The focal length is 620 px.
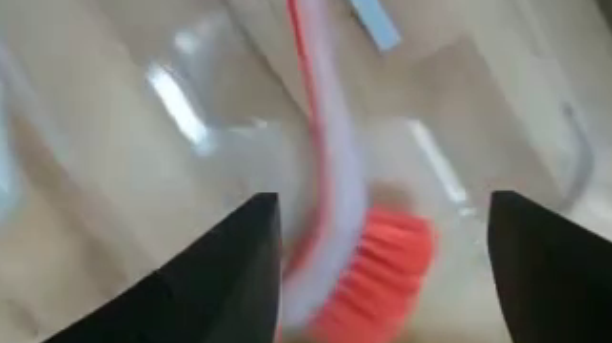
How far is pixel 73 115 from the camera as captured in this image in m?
0.256

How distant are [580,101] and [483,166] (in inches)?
1.92

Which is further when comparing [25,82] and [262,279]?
[25,82]

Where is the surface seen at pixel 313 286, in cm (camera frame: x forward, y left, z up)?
(27.1, -0.4, -4.9)

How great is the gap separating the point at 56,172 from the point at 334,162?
0.376 ft

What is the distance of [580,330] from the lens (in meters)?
0.075

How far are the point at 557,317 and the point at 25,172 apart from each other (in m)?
0.234

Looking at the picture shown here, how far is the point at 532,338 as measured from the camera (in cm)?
8.9

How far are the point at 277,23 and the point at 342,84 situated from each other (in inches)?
1.41

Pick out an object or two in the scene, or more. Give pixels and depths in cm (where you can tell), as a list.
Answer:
- clear container (172, 94)
- pink brush (311, 29): 24.6 cm

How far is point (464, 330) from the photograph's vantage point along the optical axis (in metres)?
0.276

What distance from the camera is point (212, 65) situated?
0.822 ft

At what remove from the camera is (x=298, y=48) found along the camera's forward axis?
0.248 metres

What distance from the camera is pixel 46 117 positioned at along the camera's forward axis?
25.6cm

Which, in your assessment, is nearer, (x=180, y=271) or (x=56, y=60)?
(x=180, y=271)

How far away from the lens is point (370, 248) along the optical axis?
0.867ft

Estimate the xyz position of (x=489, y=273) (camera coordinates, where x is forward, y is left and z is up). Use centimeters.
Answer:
(27.0, -8.0, -4.4)
